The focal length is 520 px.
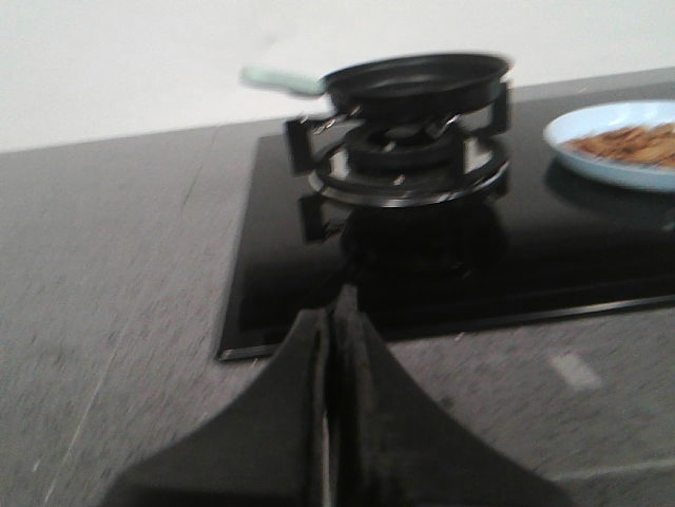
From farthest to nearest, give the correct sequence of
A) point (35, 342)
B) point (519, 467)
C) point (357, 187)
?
point (357, 187), point (35, 342), point (519, 467)

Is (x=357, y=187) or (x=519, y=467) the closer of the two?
(x=519, y=467)

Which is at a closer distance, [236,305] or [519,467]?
[519,467]

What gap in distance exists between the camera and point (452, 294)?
0.973 ft

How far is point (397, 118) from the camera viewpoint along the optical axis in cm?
38.0

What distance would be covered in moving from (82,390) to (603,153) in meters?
0.405

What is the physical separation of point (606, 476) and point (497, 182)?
271 mm

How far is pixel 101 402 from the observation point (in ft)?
0.837

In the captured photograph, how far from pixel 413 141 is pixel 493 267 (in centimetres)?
15.5

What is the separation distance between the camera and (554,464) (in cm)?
19.8

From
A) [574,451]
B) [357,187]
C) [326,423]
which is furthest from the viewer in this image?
[357,187]

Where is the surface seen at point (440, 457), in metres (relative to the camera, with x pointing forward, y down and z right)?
(0.063, 0.028, 0.012)

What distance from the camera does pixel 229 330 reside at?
0.291 metres

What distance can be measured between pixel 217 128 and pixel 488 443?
58.2cm

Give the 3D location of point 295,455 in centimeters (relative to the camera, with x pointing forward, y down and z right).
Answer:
(6.2, 2.7, -0.5)

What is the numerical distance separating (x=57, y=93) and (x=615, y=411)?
71.8cm

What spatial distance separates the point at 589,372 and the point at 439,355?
67mm

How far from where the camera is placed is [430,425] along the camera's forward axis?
73mm

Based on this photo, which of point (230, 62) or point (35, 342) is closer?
point (35, 342)

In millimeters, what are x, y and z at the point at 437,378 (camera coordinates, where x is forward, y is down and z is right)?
(244, 70, 46)

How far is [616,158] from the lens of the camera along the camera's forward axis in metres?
0.411

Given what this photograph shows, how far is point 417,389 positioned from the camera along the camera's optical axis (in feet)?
0.279

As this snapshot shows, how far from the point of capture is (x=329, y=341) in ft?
0.360
